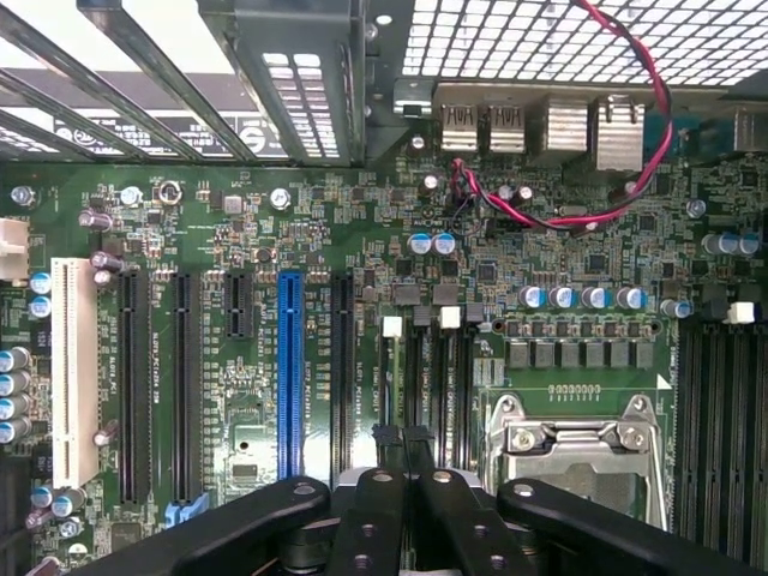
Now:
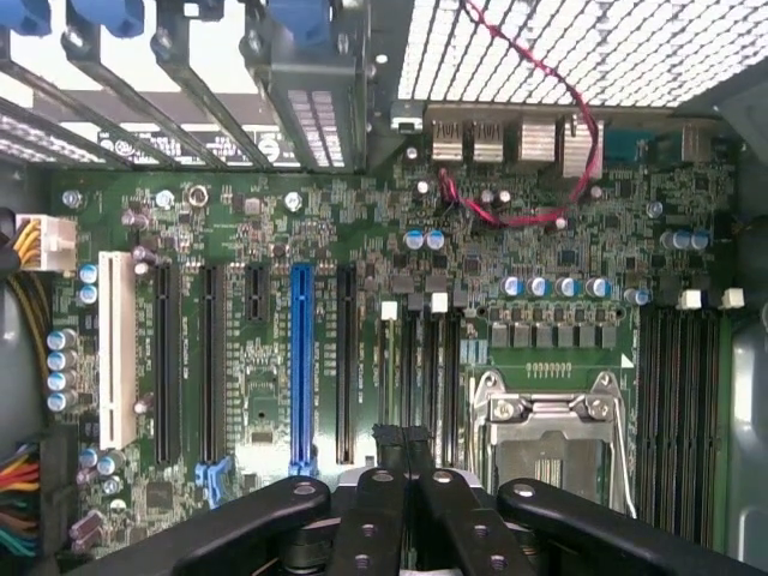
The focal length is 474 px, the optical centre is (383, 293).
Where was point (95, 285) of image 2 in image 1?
[48, 295]
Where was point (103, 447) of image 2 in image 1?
[57, 485]
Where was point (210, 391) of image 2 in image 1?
[184, 418]
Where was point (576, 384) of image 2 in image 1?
[606, 409]
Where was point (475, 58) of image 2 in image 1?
[499, 22]
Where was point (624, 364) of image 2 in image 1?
[661, 385]
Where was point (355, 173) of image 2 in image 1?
[352, 166]
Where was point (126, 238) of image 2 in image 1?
[87, 241]
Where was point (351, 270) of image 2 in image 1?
[347, 278]
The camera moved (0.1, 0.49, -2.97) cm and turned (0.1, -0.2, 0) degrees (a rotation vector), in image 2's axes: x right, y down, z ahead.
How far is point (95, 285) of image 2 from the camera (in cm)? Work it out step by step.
Match in image 1: (48, 295)
Lens distortion: small
Without the rotation = (48, 295) rotated by (-0.1, 0.2, 0) degrees = (50, 296)
Shift in x = 50 - 95 = -45 px
Pixels from centre = 50 - 383 = -333 px
Depth = (focal length × move right - pixels from centre × move ahead) / shift = (474 × 0.1 - (-333) × (-2.97)) / (-45) = (47.4 - 989.01) / (-45) = -941.61 / (-45) = 20.9 cm
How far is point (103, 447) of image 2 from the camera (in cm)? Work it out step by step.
Match in image 1: (57, 485)
Lens distortion: small
Without the rotation = (57, 485) rotated by (-0.1, 0.2, 0) degrees = (59, 486)
Shift in x = 59 - 103 = -44 px
Pixels from centre = 59 - 383 = -324 px
Depth = (focal length × move right - pixels from centre × move ahead) / shift = (474 × 0.1 - (-324) × (-2.97)) / (-44) = (47.4 - 962.28) / (-44) = -914.88 / (-44) = 20.8 cm
